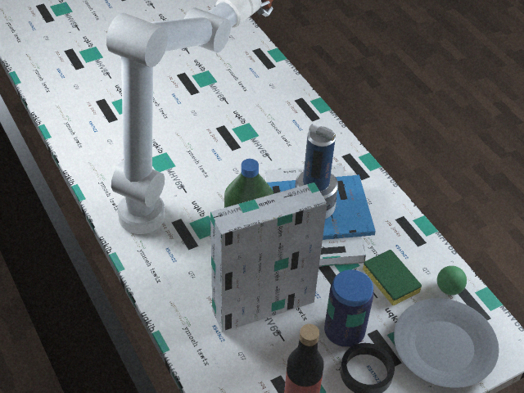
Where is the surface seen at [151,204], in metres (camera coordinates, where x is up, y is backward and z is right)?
(-0.015, -1.722, -0.217)

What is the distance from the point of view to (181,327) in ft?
5.329

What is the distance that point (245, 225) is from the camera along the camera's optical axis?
1420 millimetres

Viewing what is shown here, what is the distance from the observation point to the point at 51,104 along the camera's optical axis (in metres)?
2.020

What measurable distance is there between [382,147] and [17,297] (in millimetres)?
1260

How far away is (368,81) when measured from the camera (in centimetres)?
312.5

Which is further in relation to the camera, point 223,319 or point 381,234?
point 381,234

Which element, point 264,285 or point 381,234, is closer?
point 264,285

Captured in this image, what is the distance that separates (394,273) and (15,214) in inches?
29.49

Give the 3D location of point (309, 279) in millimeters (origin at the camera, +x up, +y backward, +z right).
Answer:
(-153, -1605, 87)

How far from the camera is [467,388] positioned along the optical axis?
1.558 metres

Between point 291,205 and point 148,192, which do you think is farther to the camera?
point 148,192

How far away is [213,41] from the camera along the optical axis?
5.841 feet

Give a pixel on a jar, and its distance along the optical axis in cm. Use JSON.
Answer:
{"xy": [349, 308], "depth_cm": 151.3}

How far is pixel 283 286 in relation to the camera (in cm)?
159.0

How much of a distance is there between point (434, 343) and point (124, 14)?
0.815 meters

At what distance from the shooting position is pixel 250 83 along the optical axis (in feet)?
6.858

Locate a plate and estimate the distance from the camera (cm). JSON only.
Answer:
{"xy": [446, 342], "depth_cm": 161.6}

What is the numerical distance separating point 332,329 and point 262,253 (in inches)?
8.38
